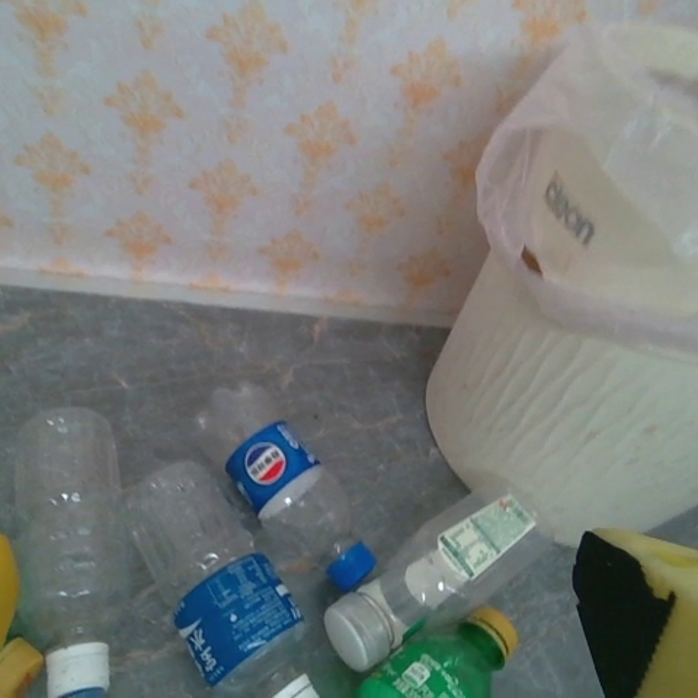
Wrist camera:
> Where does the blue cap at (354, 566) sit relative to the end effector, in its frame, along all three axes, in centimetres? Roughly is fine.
4 right, 21 down and 20 forward
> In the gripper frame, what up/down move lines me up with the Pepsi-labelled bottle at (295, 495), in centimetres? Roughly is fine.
17 down
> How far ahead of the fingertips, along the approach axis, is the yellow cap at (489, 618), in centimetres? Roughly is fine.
18
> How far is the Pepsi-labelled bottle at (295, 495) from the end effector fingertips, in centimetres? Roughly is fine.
28
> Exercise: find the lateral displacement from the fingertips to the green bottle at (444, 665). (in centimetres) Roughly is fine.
8 right
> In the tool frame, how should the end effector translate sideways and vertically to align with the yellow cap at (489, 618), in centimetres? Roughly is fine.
12 right and 23 down
